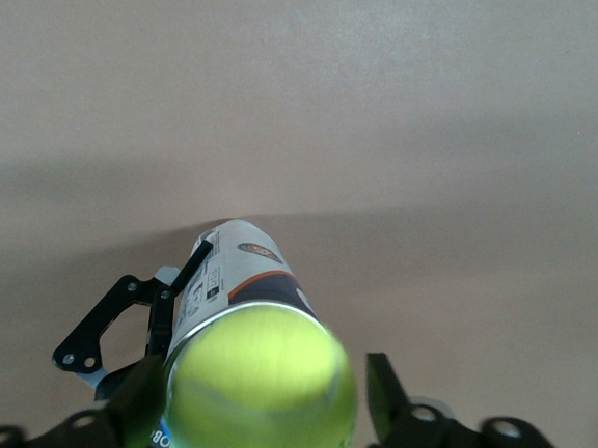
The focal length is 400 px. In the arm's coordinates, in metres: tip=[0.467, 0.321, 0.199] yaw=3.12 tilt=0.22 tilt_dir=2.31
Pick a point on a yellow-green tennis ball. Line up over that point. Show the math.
Yellow-green tennis ball: at (265, 389)
Spot straight below the gripper: (265, 365)
Gap right in the image: about -0.002 m
Gap up in the image: about 0.000 m
Image right, in the arm's axes = (cos(yaw), sin(yaw)) = (cos(3.12), sin(3.12)) = (-1.000, 0.022)
Image up, in the arm's axes = (-sin(yaw), cos(yaw)) = (-0.022, -1.000)
Move = gap right * image right + gap up * image up = -0.002 * (-1.000, 0.022) + 0.000 * (-0.022, -1.000) = (0.002, 0.000) m
New position = tip + move = (0.467, 0.321) + (0.002, 0.000) = (0.469, 0.321) m
Length of the move = sqrt(0.002^2 + 0.000^2) = 0.002 m
Lined up before the move (within 0.02 m)? 0.002 < 0.02, so yes
